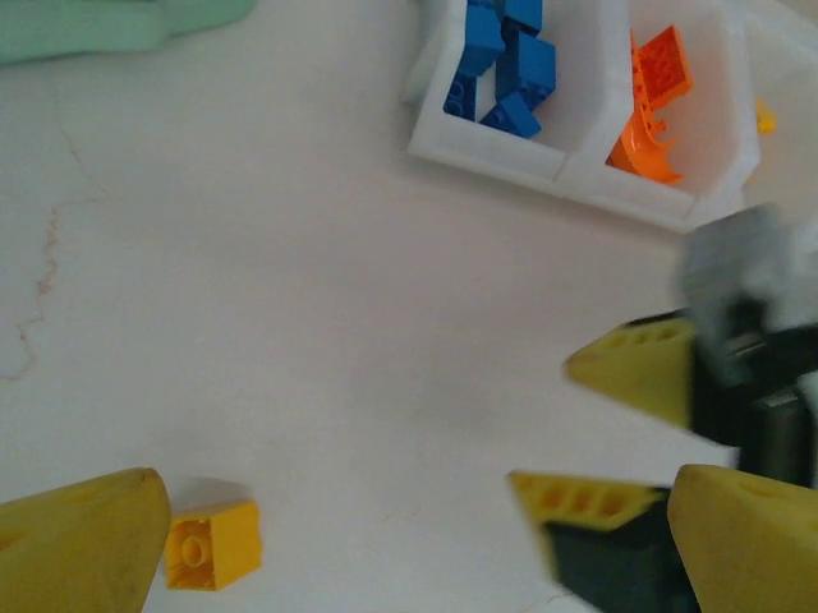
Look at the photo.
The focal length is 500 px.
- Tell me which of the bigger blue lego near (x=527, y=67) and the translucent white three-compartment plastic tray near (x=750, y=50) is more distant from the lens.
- The translucent white three-compartment plastic tray lies farther out.
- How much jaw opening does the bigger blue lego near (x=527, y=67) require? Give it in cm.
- 4.6 centimetres or so.
